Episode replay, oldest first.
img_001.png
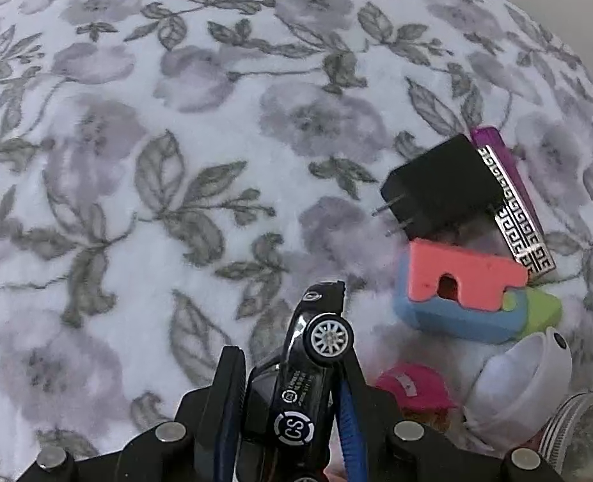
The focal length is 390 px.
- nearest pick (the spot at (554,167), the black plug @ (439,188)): black plug @ (439,188)
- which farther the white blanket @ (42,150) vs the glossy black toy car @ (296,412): white blanket
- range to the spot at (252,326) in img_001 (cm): 17
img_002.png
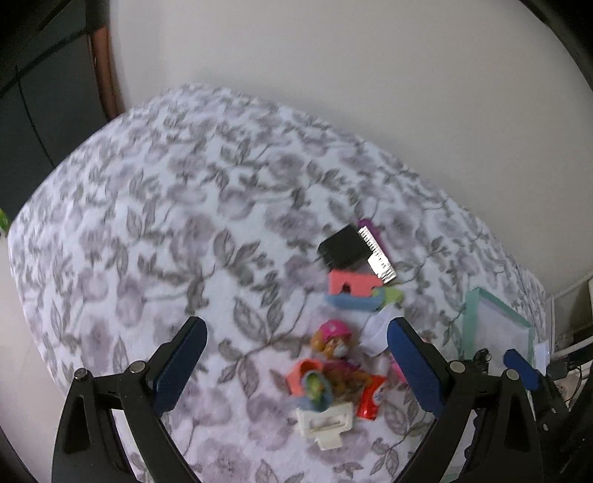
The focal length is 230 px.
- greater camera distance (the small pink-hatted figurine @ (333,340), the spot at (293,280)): spot at (293,280)
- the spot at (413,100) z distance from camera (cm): 33
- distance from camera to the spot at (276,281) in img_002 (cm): 26
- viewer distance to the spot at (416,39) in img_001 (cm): 26
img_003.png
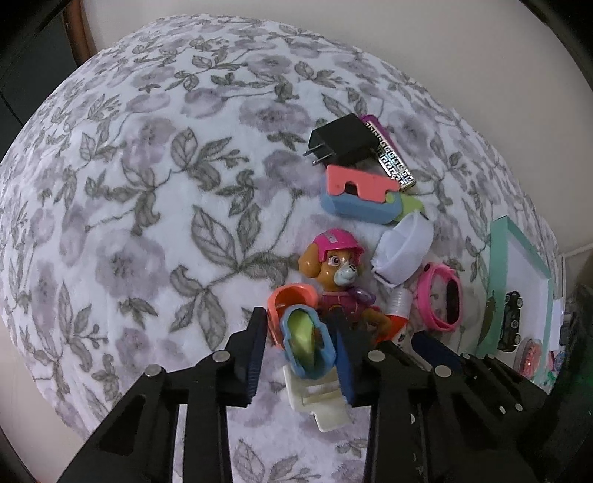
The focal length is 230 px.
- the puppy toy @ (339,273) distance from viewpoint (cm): 14
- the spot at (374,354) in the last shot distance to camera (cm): 8
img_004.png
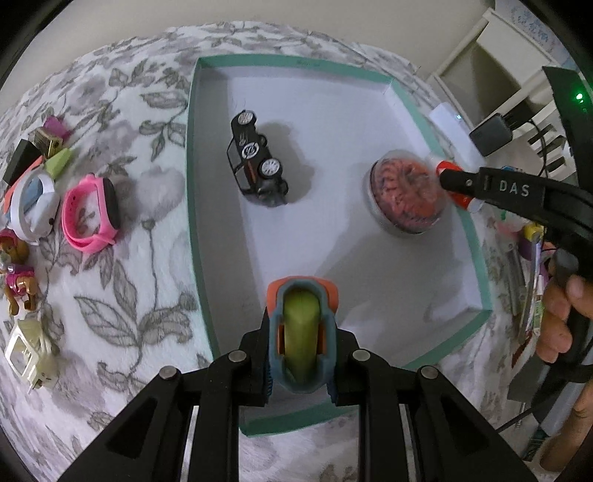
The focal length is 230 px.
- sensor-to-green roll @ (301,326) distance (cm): 6
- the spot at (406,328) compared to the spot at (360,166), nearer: spot at (406,328)
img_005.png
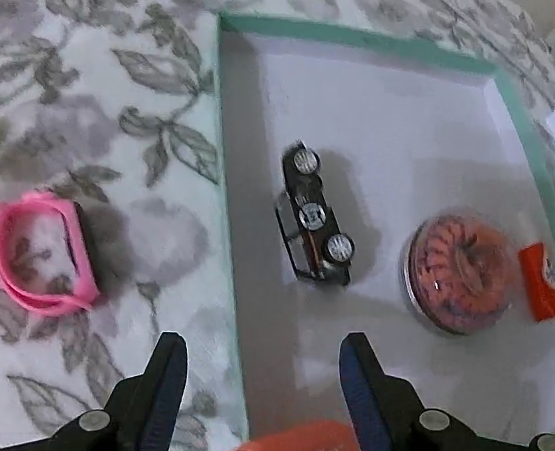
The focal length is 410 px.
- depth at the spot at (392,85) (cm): 27
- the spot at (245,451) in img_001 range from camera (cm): 10
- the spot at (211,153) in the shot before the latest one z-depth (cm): 15
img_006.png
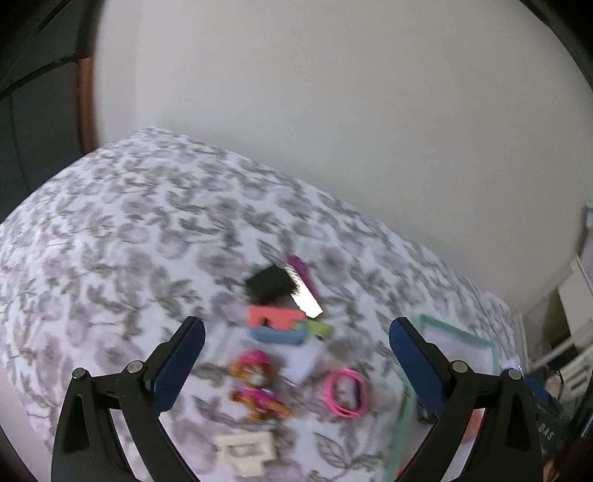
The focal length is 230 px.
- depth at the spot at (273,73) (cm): 39
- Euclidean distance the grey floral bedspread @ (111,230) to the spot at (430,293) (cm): 59
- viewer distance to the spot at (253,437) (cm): 16
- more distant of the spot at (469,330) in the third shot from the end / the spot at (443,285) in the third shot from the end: spot at (443,285) in the third shot from the end
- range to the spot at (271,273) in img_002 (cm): 27
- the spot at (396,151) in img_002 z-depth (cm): 43
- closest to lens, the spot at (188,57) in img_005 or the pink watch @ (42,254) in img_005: pink watch @ (42,254) in img_005
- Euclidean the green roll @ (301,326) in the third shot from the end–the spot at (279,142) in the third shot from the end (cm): 15
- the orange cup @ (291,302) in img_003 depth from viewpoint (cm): 11
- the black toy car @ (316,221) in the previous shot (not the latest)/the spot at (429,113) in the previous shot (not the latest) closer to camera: black toy car @ (316,221) in the previous shot (not the latest)
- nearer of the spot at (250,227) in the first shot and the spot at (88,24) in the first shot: spot at (250,227) in the first shot
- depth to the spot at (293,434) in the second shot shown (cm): 18
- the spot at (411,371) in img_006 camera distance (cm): 8
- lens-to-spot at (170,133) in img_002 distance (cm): 37
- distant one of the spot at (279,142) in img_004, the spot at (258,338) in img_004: spot at (279,142) in img_004
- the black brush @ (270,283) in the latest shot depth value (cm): 28
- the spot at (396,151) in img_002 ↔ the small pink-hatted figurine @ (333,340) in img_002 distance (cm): 42
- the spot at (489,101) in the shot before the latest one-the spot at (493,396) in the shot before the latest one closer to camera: spot at (493,396) in the shot before the latest one
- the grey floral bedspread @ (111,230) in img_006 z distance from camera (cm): 29
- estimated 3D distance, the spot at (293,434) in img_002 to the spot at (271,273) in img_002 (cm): 19
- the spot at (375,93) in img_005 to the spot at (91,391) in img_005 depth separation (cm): 11
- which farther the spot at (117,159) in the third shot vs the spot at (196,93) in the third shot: spot at (196,93) in the third shot
